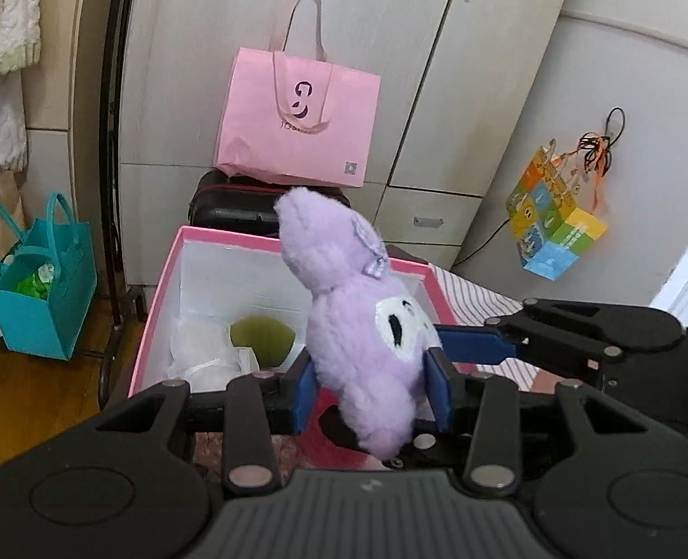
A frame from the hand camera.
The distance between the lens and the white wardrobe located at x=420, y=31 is 83 cm.
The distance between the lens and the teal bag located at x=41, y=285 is 75 cm.
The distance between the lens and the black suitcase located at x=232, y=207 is 80 cm.
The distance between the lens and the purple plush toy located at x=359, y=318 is 14 cm.
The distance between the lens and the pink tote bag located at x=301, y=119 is 80 cm.
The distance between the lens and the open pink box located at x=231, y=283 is 32 cm.
